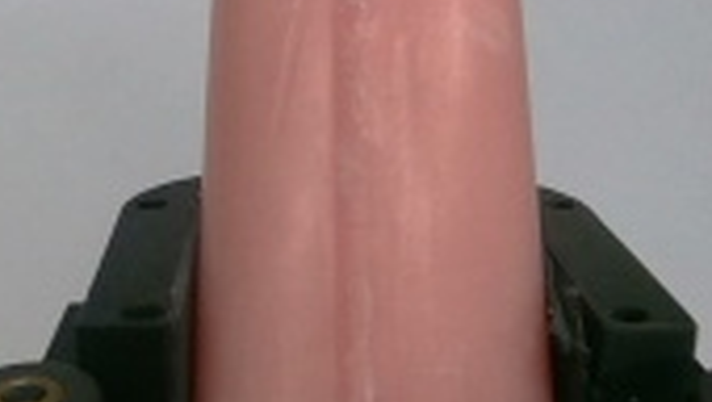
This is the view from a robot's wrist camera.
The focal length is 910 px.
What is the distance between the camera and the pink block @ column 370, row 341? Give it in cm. 8.0 centimeters
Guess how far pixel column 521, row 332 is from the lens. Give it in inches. 3.3 inches
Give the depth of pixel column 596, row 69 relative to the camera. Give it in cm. 29.0 centimeters
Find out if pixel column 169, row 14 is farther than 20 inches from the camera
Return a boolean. false
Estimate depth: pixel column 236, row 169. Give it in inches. 3.5 inches
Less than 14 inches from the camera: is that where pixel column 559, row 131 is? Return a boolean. true
